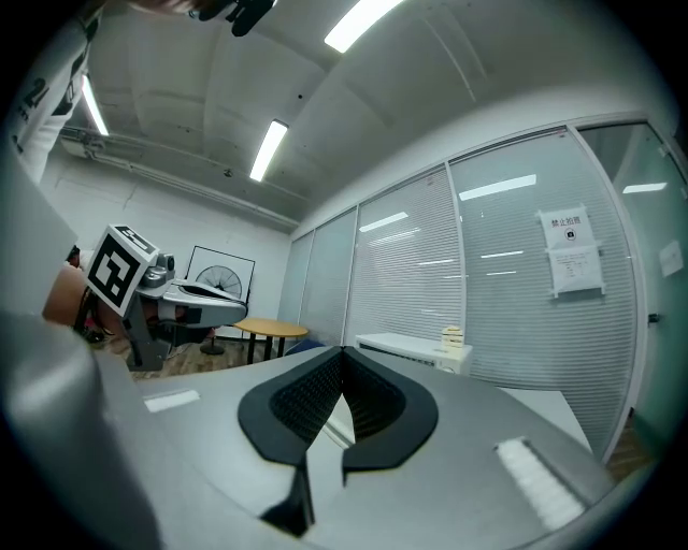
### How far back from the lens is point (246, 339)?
approximately 281.7 cm

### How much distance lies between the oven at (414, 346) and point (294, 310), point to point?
approximately 238.1 cm

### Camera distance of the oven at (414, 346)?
approximately 51.3 cm

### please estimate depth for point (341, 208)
approximately 220.2 cm

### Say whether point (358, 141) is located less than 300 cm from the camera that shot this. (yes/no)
yes

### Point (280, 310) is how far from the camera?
approximately 312.9 cm

